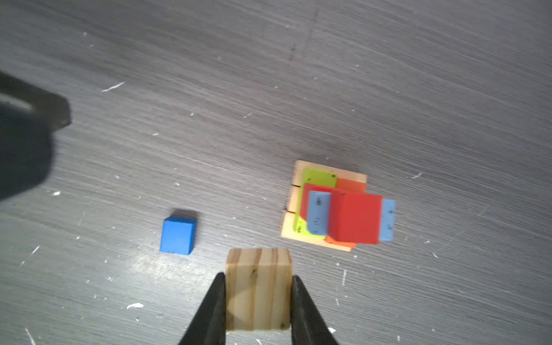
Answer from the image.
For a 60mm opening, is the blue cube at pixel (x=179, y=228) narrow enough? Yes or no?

Yes

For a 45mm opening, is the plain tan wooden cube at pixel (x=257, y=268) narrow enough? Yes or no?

Yes

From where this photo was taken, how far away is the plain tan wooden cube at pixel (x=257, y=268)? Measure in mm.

80mm or so.

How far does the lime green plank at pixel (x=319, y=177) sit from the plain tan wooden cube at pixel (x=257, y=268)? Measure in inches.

Around 4.6in.

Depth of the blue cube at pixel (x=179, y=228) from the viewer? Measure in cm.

I'd estimate 18.9cm.

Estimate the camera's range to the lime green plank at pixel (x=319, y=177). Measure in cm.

18.0cm from the camera.

